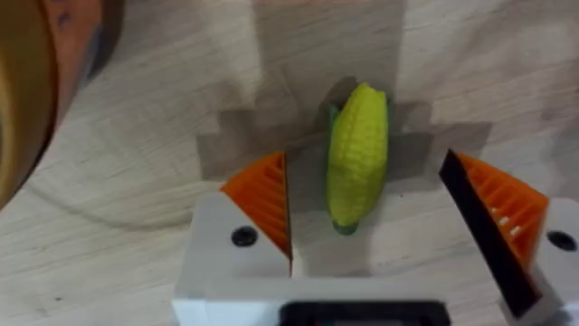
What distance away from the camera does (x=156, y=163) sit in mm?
202

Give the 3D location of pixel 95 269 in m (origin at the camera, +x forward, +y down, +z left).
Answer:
(0.234, 0.073, 0.136)

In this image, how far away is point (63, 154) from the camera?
19.1cm

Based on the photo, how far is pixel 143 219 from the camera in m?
0.220

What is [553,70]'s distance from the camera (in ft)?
0.687

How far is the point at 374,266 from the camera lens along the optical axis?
26.9 cm

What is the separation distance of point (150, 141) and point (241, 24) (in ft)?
0.279

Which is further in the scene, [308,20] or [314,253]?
[314,253]

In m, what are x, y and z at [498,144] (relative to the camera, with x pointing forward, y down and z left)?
(0.230, -0.015, -0.148)

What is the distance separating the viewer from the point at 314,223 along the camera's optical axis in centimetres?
24.0

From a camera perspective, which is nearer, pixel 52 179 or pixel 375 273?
pixel 52 179

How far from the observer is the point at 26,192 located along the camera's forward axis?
201mm

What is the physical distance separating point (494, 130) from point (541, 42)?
0.058m

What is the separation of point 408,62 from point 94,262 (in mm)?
246

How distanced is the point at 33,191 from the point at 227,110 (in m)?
0.129

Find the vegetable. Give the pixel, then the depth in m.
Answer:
(356, 155), 0.179 m

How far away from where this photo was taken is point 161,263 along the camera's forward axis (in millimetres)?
238

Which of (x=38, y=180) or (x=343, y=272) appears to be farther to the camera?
(x=343, y=272)
